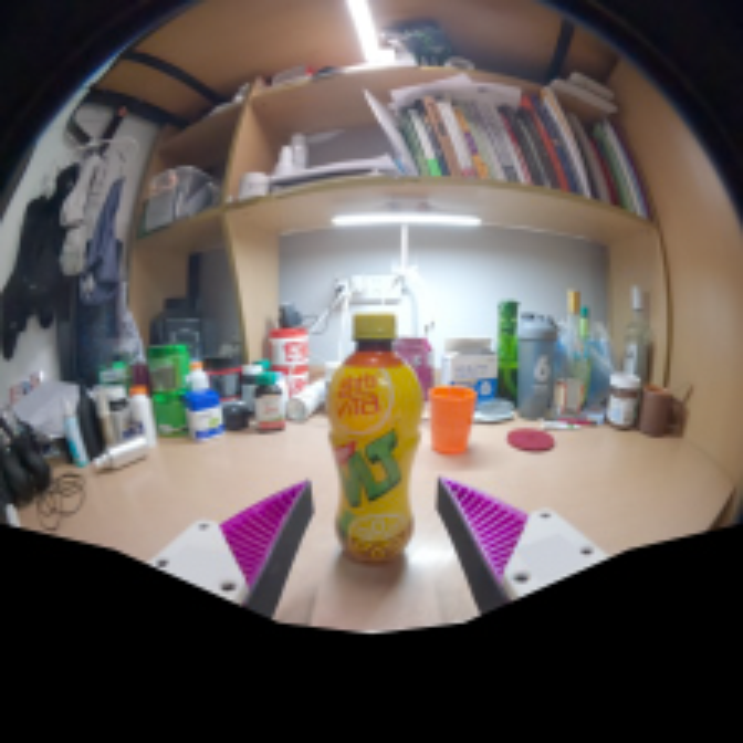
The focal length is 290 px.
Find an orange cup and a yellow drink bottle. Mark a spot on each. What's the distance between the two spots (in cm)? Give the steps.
Orange cup: pixel (452, 419), depth ≈ 41.7 cm
Yellow drink bottle: pixel (376, 442), depth ≈ 18.3 cm
Offset in the image plane ≈ 11.9 cm
Depth offset = 41.7 − 18.3 = 23.4 cm
Straight-line distance = √(offset in the image plane² + depth offset²) = √(11.9² + 23.4²) = 26.3 cm
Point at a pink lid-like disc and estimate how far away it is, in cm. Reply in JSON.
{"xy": [529, 439], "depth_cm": 44.5}
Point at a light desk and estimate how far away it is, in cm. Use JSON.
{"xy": [200, 505], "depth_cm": 27.3}
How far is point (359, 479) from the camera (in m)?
0.192
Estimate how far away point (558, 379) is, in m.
0.524
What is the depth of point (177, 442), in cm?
43.5
